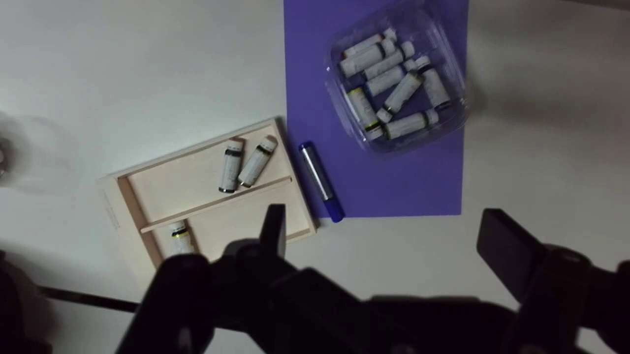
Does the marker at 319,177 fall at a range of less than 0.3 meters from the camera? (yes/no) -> no
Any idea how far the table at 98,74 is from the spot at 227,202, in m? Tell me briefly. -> Roughly 0.267 meters.
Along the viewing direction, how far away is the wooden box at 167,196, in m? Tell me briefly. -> 0.552 meters from the camera.
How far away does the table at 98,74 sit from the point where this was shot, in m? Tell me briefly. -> Close to 0.534 meters.
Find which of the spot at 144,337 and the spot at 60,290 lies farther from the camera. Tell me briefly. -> The spot at 60,290 is farther.
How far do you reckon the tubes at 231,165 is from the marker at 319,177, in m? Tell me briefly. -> It comes to 0.128 meters.
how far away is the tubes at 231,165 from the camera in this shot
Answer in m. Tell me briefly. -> I'd estimate 0.520 meters.
